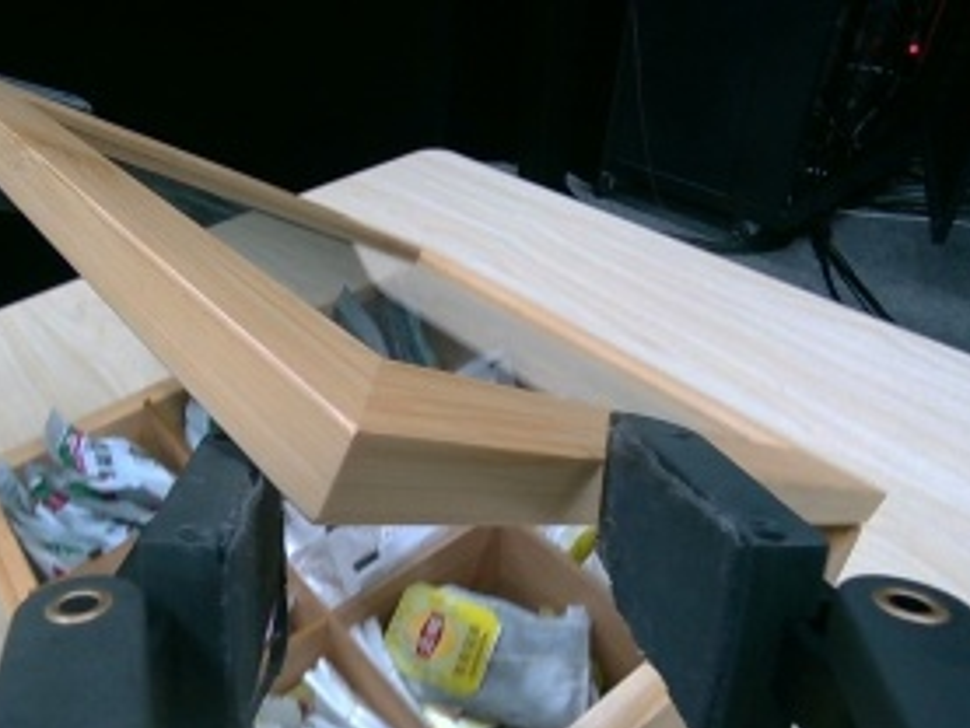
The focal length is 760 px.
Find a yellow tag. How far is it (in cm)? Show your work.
Position in the image: (442, 624)
Endpoints: (394, 619), (488, 658)
Span in pixels = √((488 − 394)² + (658 − 619)²) = 102 px
True span ≈ 3.1 cm
Depth = focal length × true span ÷ span in pixels = 760 × 3.1 ÷ 102 = 23.1 cm
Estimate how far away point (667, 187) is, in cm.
178.0
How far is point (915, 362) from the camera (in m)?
0.41
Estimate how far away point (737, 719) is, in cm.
7.1
